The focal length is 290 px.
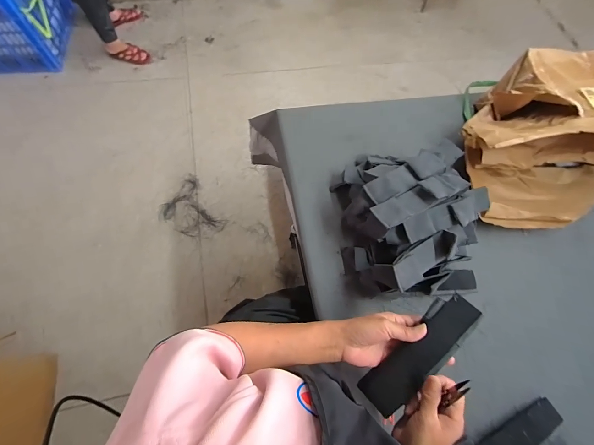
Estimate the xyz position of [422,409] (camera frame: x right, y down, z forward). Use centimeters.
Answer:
(15.0, 22.4, 34.1)

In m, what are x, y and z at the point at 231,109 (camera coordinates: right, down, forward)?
(-0.423, -0.729, 1.835)

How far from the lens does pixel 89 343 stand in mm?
1322

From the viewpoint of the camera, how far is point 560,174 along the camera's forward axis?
63.3 centimetres

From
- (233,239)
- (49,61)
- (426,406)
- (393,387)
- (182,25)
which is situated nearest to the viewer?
(426,406)

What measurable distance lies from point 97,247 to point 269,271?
3.042 feet

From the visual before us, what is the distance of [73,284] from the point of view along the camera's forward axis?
1.450 m

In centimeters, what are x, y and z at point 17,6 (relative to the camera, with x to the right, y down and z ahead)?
(-150.4, -116.3, 153.7)

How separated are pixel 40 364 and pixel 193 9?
2460mm

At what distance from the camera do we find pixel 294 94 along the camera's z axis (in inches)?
72.26

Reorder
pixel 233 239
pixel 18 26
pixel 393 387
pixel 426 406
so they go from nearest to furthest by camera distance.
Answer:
pixel 426 406, pixel 393 387, pixel 233 239, pixel 18 26

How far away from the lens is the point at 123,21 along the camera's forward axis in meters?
2.049

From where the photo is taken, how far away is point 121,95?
1845mm

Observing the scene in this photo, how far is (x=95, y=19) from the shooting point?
170.4cm

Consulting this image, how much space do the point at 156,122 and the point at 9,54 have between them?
973 mm

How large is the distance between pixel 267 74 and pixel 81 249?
4.997 feet

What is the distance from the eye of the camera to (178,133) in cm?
172.0

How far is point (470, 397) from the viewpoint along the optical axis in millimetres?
491

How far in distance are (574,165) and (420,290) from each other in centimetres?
51.7

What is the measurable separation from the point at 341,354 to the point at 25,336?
168.7cm

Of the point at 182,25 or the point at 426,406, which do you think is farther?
the point at 182,25

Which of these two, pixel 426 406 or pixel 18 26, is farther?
pixel 18 26

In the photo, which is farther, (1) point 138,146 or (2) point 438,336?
(1) point 138,146
